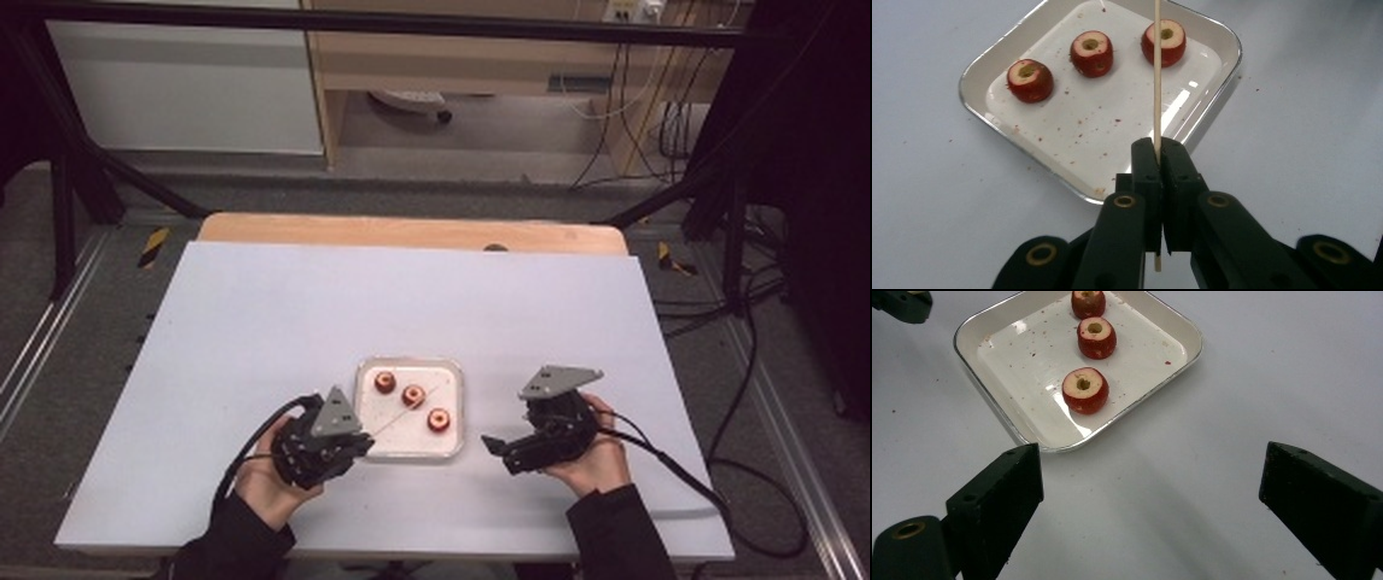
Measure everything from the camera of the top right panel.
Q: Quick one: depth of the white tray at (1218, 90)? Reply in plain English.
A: From the viewpoint of this photo, the white tray at (1218, 90) is 16 centimetres away.
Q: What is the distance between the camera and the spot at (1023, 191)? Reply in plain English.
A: The camera sees the spot at (1023, 191) at a depth of 16 centimetres.
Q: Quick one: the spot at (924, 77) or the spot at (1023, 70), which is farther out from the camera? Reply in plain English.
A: Out of the spot at (1023, 70) and the spot at (924, 77), the one further from the camera is the spot at (924, 77).
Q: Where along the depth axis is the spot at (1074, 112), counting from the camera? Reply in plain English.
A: The photo places the spot at (1074, 112) at a depth of 18 centimetres.
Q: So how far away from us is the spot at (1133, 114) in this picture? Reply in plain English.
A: From the lens, the spot at (1133, 114) is about 17 centimetres away.
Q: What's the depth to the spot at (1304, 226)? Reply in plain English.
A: The distance between the lens and the spot at (1304, 226) is 14 centimetres.
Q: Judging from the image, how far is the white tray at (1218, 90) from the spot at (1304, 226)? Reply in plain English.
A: Measured in 3D, the distance from the white tray at (1218, 90) to the spot at (1304, 226) is 9 centimetres.
